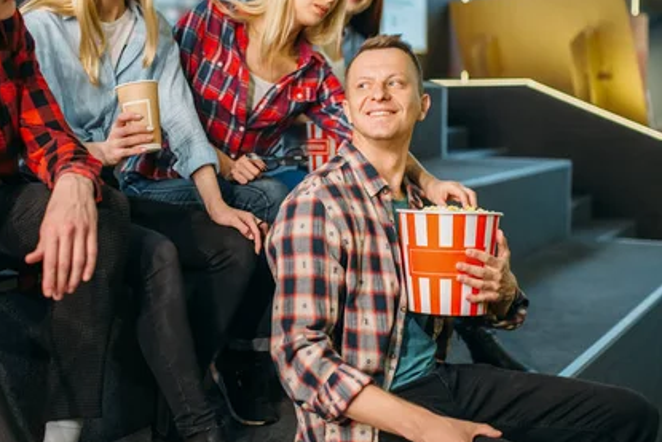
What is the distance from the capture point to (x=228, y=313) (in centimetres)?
191

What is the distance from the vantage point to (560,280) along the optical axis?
4.01 meters

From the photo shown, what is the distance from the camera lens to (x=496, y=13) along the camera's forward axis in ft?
22.4

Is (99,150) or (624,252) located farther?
(624,252)

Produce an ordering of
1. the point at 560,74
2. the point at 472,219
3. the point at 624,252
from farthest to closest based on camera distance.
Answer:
the point at 560,74, the point at 624,252, the point at 472,219

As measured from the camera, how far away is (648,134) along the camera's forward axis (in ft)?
19.8

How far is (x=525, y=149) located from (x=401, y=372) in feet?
15.3

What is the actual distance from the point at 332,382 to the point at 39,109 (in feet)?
2.53

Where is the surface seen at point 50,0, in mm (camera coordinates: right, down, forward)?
(-660, -518, 2078)

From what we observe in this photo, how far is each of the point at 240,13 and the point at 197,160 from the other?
0.51 m

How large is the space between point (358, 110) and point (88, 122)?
75cm

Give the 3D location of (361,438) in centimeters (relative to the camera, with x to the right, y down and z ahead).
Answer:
(5, 34, 146)

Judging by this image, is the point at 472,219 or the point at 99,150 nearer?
the point at 472,219

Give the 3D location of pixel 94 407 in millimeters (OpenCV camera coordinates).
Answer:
(-402, 318, 1534)

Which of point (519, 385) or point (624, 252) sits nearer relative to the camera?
point (519, 385)

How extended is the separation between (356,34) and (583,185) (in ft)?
10.9

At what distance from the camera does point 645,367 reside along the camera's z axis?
362 cm

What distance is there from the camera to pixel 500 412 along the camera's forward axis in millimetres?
1667

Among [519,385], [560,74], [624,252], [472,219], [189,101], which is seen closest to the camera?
[472,219]

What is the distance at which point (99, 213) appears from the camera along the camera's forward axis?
5.11ft

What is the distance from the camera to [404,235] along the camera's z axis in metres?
1.49

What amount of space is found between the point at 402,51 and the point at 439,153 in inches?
140

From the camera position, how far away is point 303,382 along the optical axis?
4.61 ft
